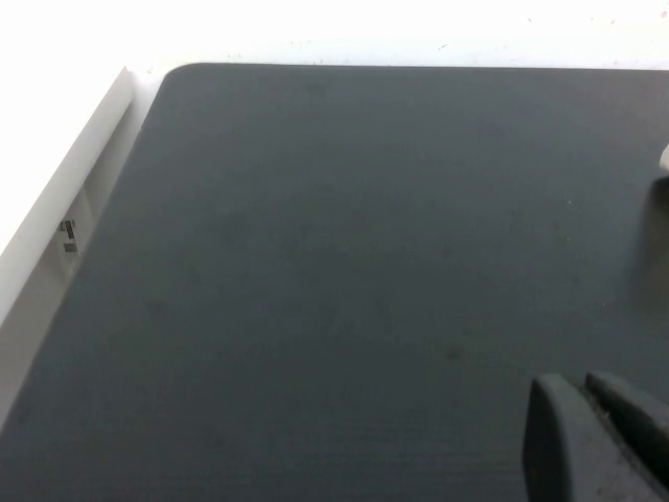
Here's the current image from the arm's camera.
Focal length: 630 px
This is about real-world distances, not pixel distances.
(1) Could you work out the distance between pixel (202, 27) and pixel (328, 190)?
Solution: Approx. 245mm
(2) Check the photo: how much farther is pixel (328, 190) than pixel (361, 370)?
Solution: Approx. 114mm
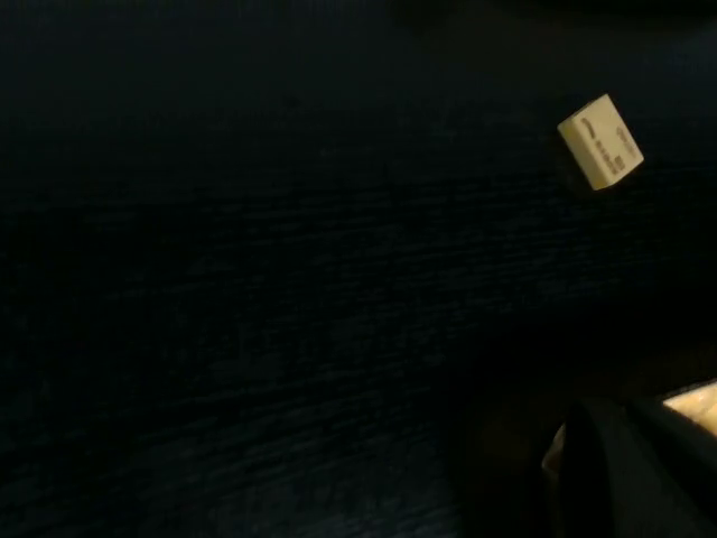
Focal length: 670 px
(3) Could you work out the distance between pixel (562, 207) and pixel (547, 253)?
Solution: Approx. 22mm
(4) Check the photo: how much farther is pixel (514, 33) than pixel (126, 74)?
Solution: Approx. 60mm
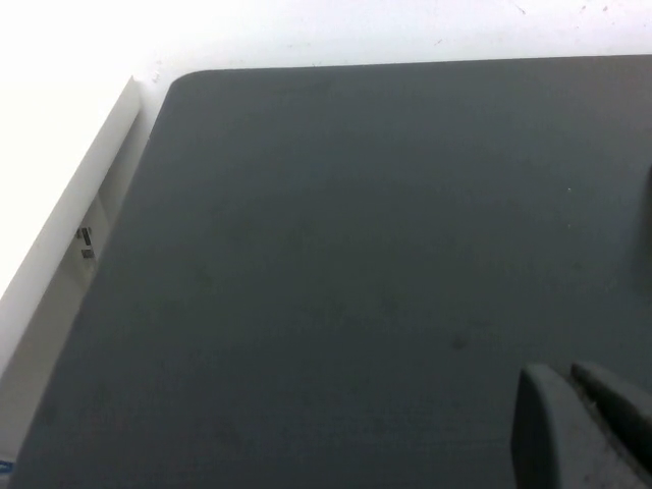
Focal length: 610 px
(5) Could you work out the distance between pixel (610, 405) and pixel (563, 103)?
Solution: Approx. 451mm
(6) Check the photo: how much farther is pixel (240, 150) than pixel (315, 343)?
Solution: Approx. 147mm
